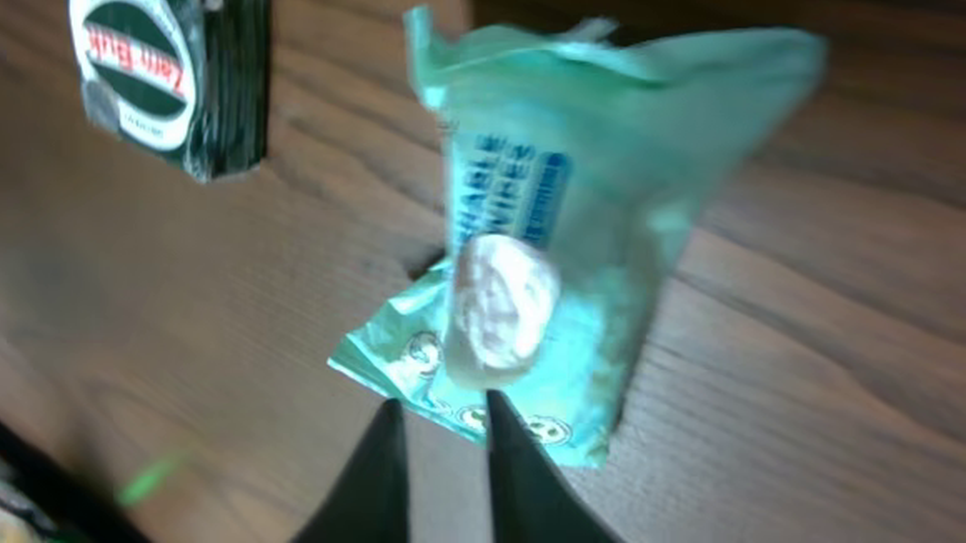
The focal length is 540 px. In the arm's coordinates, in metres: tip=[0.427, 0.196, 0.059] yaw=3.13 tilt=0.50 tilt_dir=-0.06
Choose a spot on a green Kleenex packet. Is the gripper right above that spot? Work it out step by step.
Green Kleenex packet: at (602, 132)
Where the gripper would land: (548, 281)
Offset right in the picture: about 0.014 m
Offset up in the picture: about 0.048 m
Picture right, in the arm's axes = (cos(yaw), sin(yaw)) = (cos(3.13), sin(3.13)) = (-1.000, 0.012)
Picture up, in the arm's axes = (-sin(yaw), cos(yaw)) = (-0.012, -1.000)
Move = offset right * picture right + offset up * picture up = 0.014 * (-1.000, 0.012) + 0.048 * (-0.012, -1.000) = (-0.015, -0.048) m
Target = tip + move = (0.427, 0.196) + (-0.015, -0.048) = (0.412, 0.148) m
Distance to move = sqrt((-0.015)^2 + (-0.048)^2) = 0.050 m
Lined up (within 0.02 m)? 0.050 >= 0.02, so no
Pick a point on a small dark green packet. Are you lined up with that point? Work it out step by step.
Small dark green packet: at (169, 12)
Where the gripper would land: (548, 281)
Offset right in the picture: about -0.103 m
Offset up in the picture: about 0.069 m
Picture right, in the arm's axes = (cos(yaw), sin(yaw)) = (cos(3.13), sin(3.13)) = (-1.000, 0.012)
Picture up, in the arm's axes = (-sin(yaw), cos(yaw)) = (-0.012, -1.000)
Move = offset right * picture right + offset up * picture up = -0.103 * (-1.000, 0.012) + 0.069 * (-0.012, -1.000) = (0.102, -0.070) m
Target = tip + move = (0.427, 0.196) + (0.102, -0.070) = (0.529, 0.126) m
Distance to move = sqrt(0.102^2 + (-0.070)^2) = 0.124 m
Lined up (within 0.02 m)? 0.124 >= 0.02, so no
